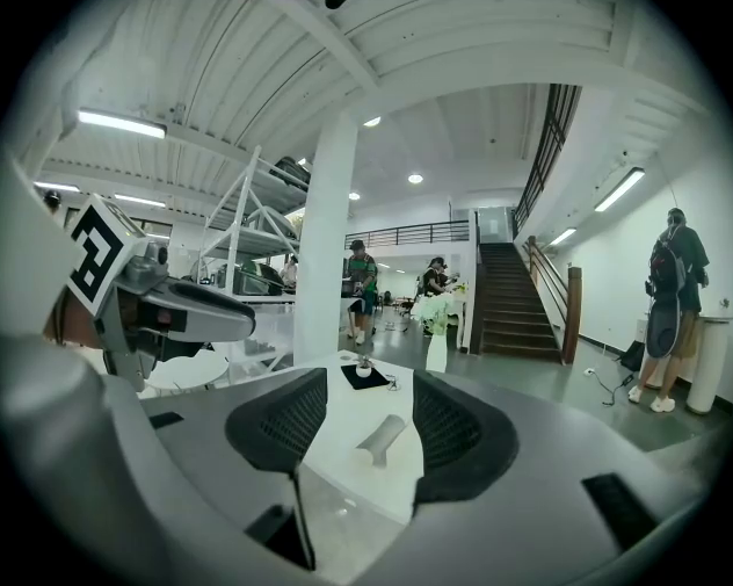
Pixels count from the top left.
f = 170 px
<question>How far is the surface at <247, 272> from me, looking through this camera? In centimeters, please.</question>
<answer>~103.6 cm</answer>
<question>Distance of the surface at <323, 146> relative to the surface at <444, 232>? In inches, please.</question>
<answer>~219.7 in</answer>
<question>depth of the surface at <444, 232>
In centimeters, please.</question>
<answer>~569.0 cm</answer>
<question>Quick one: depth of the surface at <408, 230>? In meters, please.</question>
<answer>~6.434 m</answer>
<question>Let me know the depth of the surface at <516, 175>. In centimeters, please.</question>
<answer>~378.8 cm</answer>
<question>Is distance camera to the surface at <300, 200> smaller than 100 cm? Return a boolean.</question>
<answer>False</answer>
